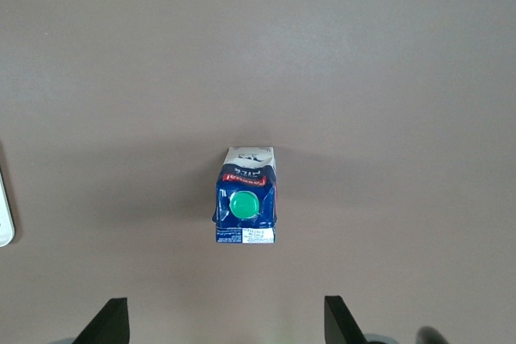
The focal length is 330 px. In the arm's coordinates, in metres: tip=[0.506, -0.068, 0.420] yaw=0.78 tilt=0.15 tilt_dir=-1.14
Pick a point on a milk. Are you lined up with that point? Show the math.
Milk: pixel (245, 197)
Going straight down, the gripper lands at: (249, 166)
Error right in the image ≈ -0.003 m
Error up in the image ≈ -0.018 m
Image right, in the arm's axes = (cos(yaw), sin(yaw)) = (cos(0.78), sin(0.78)) = (0.711, 0.703)
Image up, in the arm's axes = (-sin(yaw), cos(yaw)) = (-0.703, 0.711)
Move = error right · image right + error up · image up = -0.003 · (0.711, 0.703) + (-0.018) · (-0.703, 0.711) = (0.011, -0.015) m
Goal = tip + move = (0.506, -0.068) + (0.011, -0.015) = (0.517, -0.083) m
Distance to move = √(0.011² + (-0.015)²) = 0.019 m
Lined up (within 0.02 m)? 0.019 < 0.02, so yes
